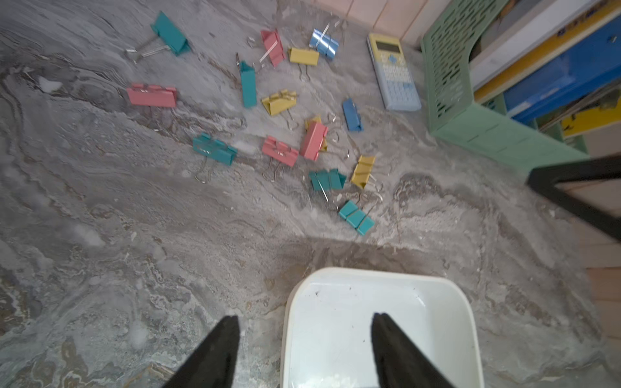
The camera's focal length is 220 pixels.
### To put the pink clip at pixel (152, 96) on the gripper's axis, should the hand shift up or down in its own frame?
up

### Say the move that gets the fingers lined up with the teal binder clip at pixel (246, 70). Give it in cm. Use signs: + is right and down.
-7.6, -10.0

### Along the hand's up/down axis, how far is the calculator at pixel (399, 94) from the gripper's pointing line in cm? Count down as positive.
-6.6

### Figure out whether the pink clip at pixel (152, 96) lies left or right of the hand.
left

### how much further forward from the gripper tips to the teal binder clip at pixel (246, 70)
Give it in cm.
26.2

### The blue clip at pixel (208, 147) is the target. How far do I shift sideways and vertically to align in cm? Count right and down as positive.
-12.4, -1.7

